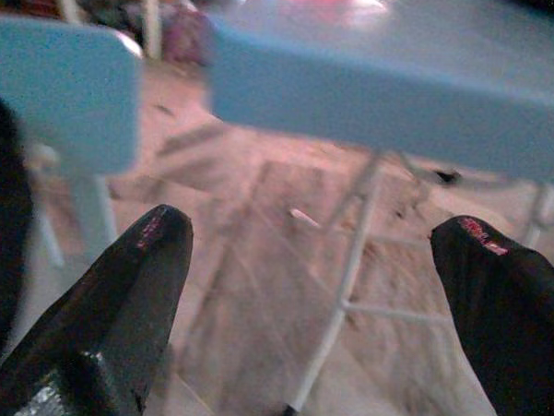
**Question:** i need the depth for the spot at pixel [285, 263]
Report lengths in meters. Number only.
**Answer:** 1.027

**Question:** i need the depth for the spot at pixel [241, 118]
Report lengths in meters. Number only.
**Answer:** 0.171

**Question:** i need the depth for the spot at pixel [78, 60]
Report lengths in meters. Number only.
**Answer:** 0.425

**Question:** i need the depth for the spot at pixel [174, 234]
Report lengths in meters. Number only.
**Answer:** 0.086

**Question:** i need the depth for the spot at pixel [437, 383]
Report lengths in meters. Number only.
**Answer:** 0.848

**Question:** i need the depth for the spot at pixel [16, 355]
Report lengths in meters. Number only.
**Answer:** 0.057

